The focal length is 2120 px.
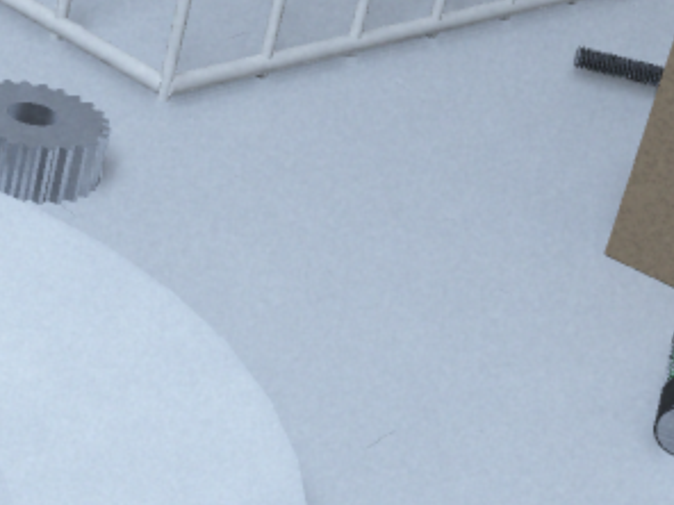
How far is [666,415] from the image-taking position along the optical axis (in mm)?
515

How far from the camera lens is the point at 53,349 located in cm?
47.0

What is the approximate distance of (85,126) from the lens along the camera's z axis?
1.860ft

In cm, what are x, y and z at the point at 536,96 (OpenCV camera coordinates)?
(6.7, -5.2, 71.1)

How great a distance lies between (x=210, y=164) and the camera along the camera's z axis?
23.73 inches

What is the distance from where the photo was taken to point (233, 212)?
22.80 inches

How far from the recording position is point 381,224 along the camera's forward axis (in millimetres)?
595

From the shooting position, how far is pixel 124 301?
1.575 feet

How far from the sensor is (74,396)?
0.458m
